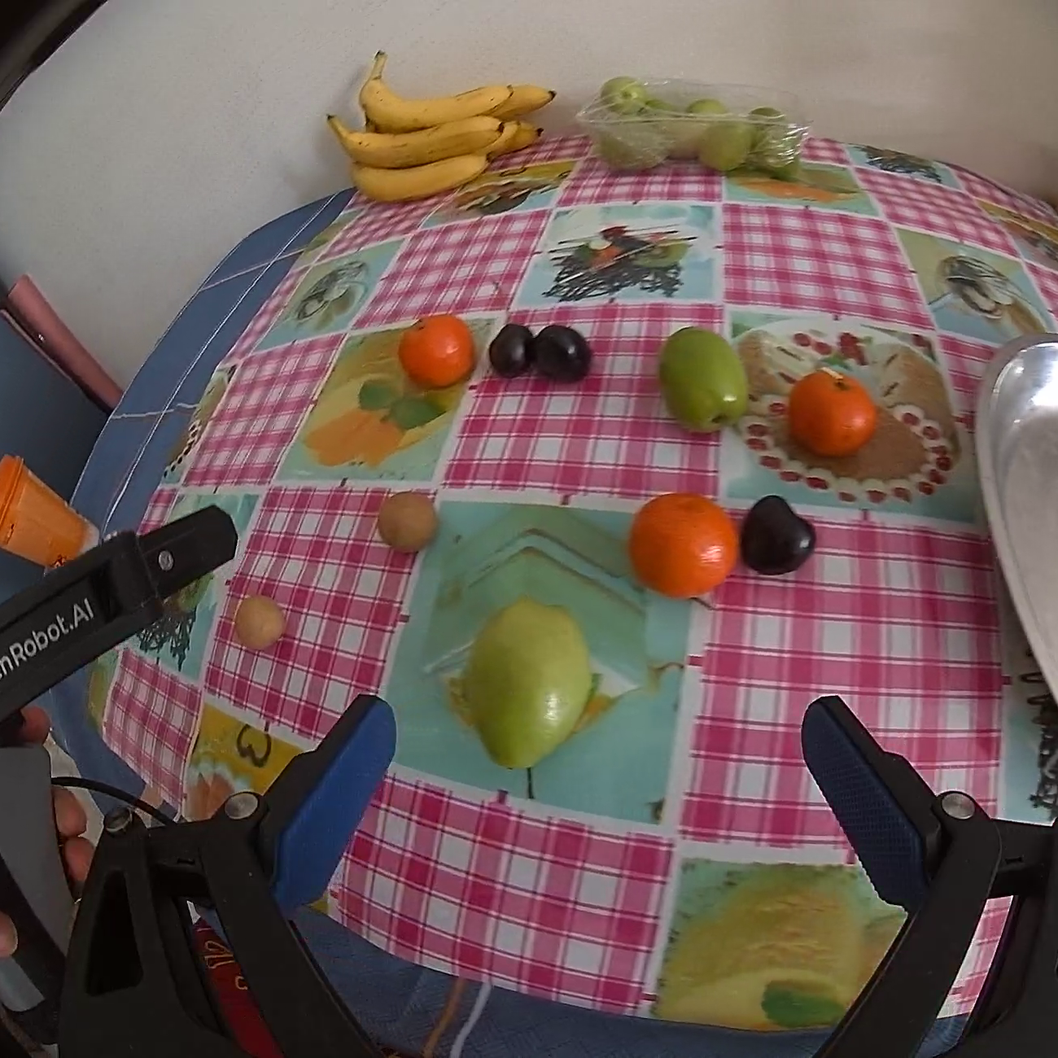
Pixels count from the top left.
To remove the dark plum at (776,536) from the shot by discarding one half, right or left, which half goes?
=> Right
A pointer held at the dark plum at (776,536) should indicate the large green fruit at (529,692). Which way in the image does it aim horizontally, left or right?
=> Left
